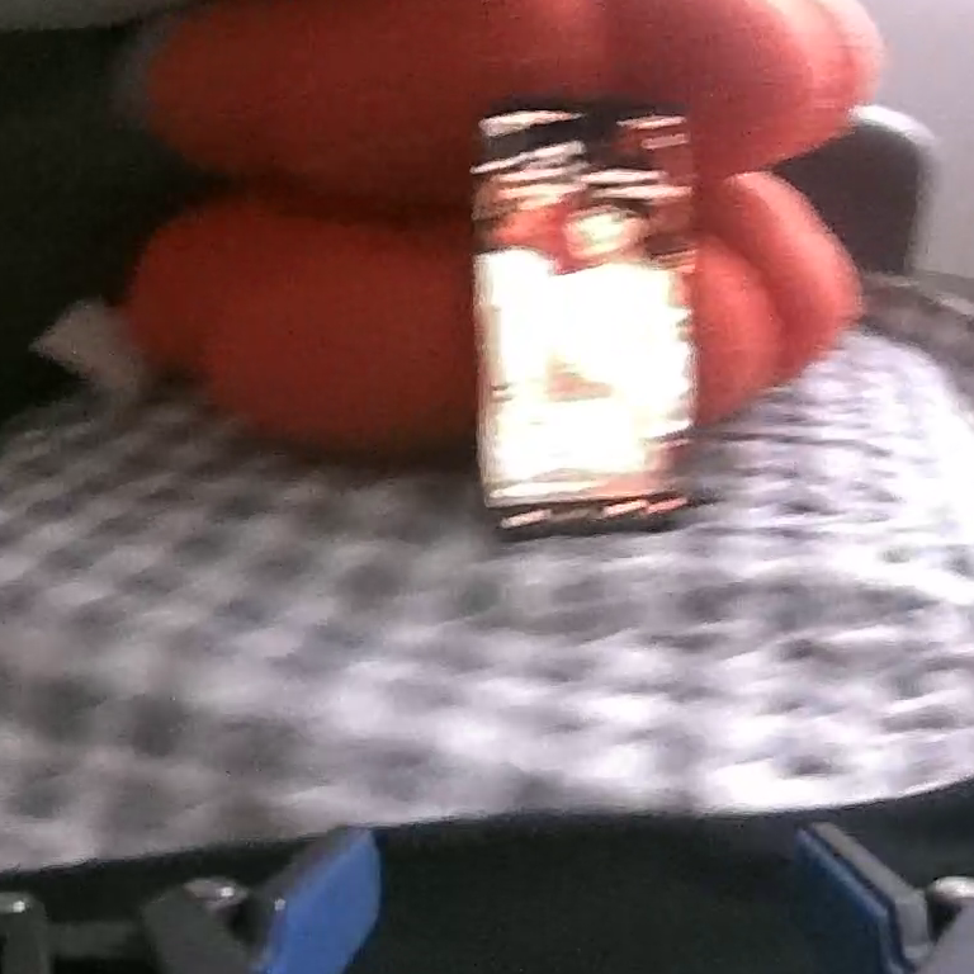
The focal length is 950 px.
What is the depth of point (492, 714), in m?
0.253
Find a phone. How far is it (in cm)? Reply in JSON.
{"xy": [580, 192], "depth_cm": 31.3}
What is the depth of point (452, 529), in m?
0.340
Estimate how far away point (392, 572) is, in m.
0.318
